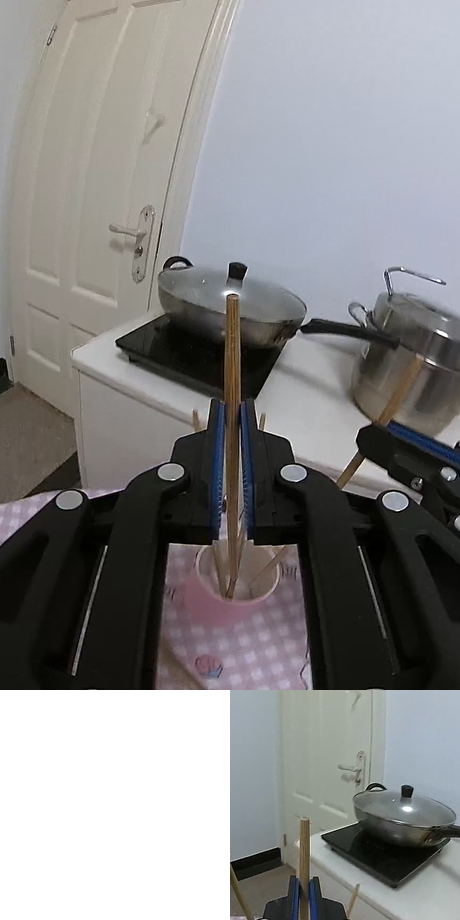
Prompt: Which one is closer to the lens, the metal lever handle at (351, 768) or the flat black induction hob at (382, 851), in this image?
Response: flat black induction hob

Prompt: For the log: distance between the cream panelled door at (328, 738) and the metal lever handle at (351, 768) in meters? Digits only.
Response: 0.260

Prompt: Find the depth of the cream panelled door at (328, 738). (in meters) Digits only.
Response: 1.204

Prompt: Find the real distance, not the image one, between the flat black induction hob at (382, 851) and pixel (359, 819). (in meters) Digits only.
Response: 0.115

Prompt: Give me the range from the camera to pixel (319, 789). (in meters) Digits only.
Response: 1.349

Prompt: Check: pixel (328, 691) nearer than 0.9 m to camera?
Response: no

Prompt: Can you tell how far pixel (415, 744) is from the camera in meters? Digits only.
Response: 0.841

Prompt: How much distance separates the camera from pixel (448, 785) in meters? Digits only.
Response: 0.768

